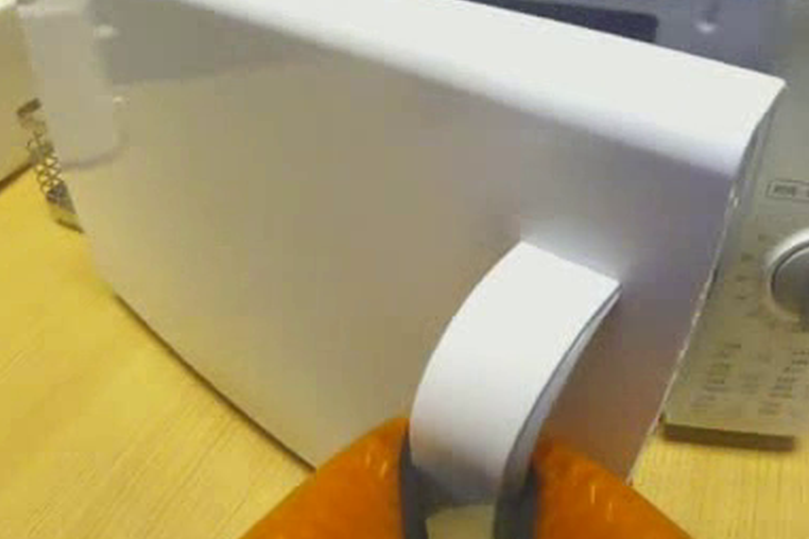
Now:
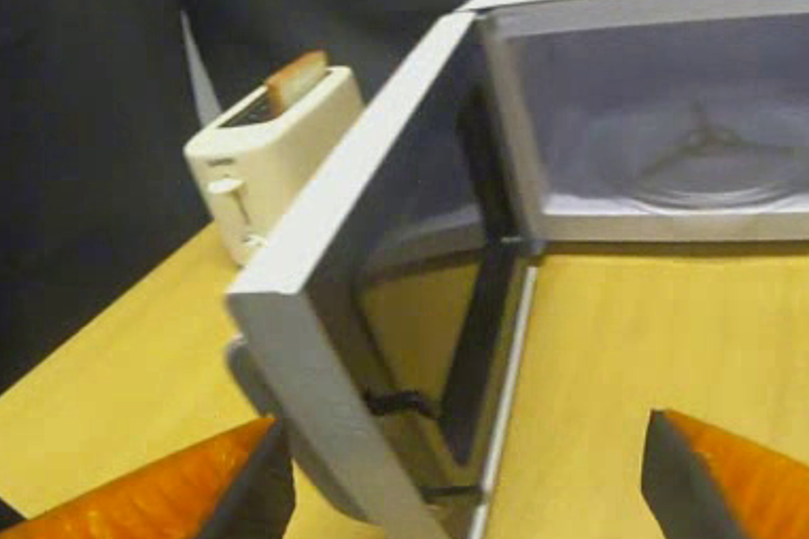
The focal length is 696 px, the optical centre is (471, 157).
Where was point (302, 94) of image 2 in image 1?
out of view
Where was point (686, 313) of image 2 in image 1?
[255, 441]
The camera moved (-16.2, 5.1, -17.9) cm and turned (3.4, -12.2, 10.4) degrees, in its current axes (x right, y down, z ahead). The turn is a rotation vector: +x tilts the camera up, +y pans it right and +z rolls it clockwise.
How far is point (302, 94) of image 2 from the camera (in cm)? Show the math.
Same point in image 1: out of view, so can't triangulate
Depth by eye: about 69.3 cm
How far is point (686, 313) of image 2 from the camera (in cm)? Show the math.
Same point in image 1: (255, 441)
Lens distortion: too large to triangulate
Depth by eye: about 47.0 cm
